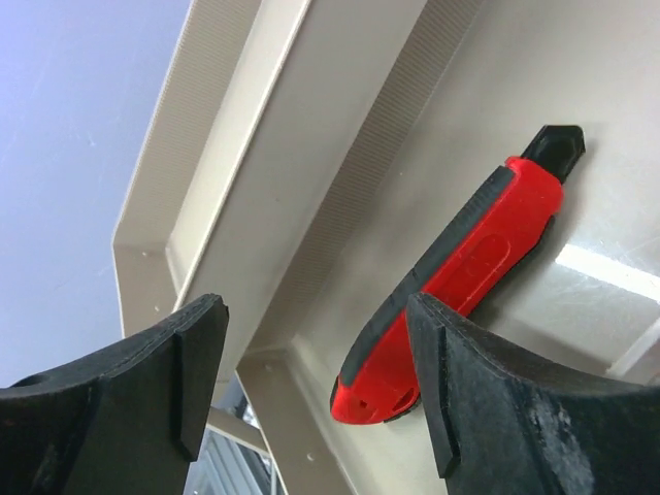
Camera-to-point at (282,351) range? -> 27.8 centimetres
what's the real distance the point at (162,38) to the point at (326,105) -> 34.1 centimetres
Next: the point at (389,410) or the point at (99,136), which is closer to the camera? -> The point at (389,410)
Estimate the camera's range to the point at (441,317). -> 11.2 centimetres
Tell me which of the point at (218,267) and the point at (162,38) is more distant from the lens. -> The point at (162,38)
Looking at this photo, what's the depth of the point at (326,105)? -> 15.6 centimetres
Measure the straight-line distance from the point at (441,317) to the point at (282,351). -> 18.5 centimetres
The point at (218,267) to the point at (99,136), how far? -> 32.5 centimetres
